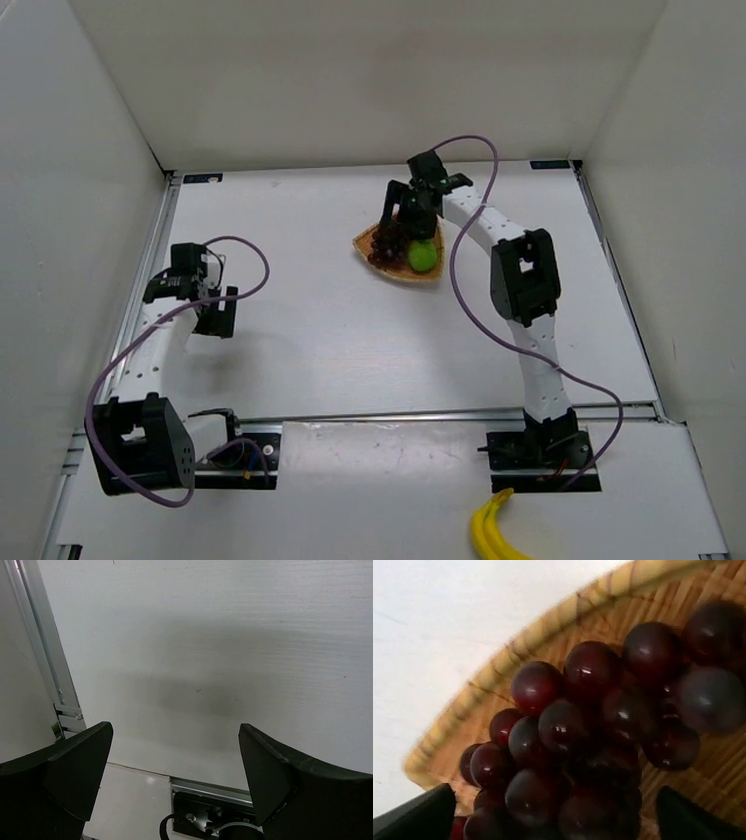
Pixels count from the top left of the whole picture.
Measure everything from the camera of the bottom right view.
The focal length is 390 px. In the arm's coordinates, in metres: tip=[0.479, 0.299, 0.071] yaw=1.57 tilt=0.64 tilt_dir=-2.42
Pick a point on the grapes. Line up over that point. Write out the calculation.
Grapes: pixel (571, 773)
Going straight down, the gripper lands at: (555, 792)
Gap right in the image ≈ 0.009 m
Gap up in the image ≈ 0.013 m
Image right, in the arm's axes = (cos(yaw), sin(yaw)) = (cos(1.57), sin(1.57)) = (0.001, 1.000)
Image up, in the arm's axes = (-sin(yaw), cos(yaw)) = (-1.000, 0.001)
Move = gap right * image right + gap up * image up = 0.009 * (0.001, 1.000) + 0.013 * (-1.000, 0.001) = (-0.013, 0.009) m
Goal = tip + move = (0.479, 0.299) + (-0.013, 0.009) = (0.466, 0.308) m
Length of the move = sqrt((-0.013)^2 + 0.009^2) = 0.016 m
Lined up before the move (within 0.02 m)? 0.016 < 0.02, so yes
